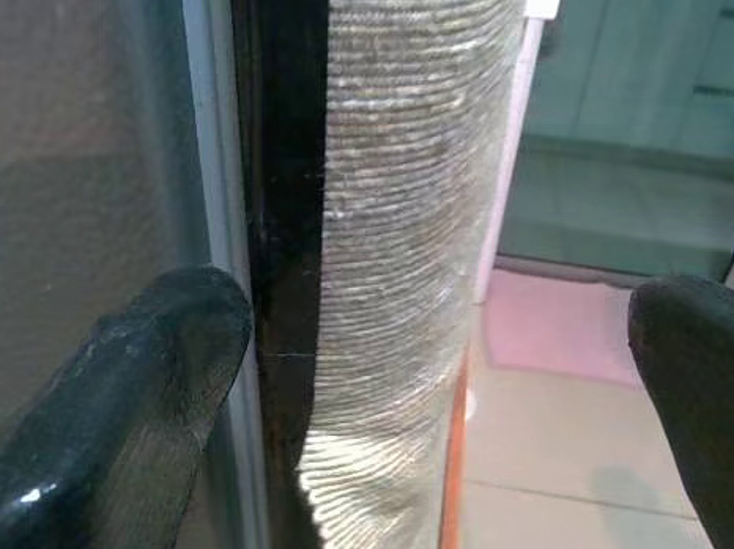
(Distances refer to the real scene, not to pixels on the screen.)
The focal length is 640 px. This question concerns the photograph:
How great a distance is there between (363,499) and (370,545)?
0.01 meters

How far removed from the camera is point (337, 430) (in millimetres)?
135

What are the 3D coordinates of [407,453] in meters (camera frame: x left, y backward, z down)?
(-0.010, -0.147, 0.041)

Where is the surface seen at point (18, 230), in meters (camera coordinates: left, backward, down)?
(0.059, -0.109, -0.008)

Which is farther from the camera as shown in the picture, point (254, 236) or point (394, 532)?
point (394, 532)

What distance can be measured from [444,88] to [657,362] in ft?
0.17

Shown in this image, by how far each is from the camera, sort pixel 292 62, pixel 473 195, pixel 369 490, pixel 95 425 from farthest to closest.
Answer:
pixel 369 490, pixel 473 195, pixel 292 62, pixel 95 425

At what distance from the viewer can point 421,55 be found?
0.09 m

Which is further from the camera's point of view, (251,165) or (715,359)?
(251,165)

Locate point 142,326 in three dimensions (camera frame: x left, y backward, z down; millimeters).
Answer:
(26, -76, 6)

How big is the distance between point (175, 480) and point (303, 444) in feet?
0.19

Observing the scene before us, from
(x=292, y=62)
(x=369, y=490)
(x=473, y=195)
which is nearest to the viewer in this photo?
(x=292, y=62)

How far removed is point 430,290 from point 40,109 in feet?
0.24

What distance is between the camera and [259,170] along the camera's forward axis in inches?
3.89

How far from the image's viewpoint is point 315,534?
0.464ft

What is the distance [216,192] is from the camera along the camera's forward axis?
0.337 ft

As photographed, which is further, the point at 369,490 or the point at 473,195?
the point at 369,490

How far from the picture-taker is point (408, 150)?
0.10 metres

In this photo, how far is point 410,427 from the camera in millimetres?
144

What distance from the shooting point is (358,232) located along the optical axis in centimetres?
10.6

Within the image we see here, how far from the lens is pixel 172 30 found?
8.7 centimetres

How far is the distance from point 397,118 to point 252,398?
0.06m
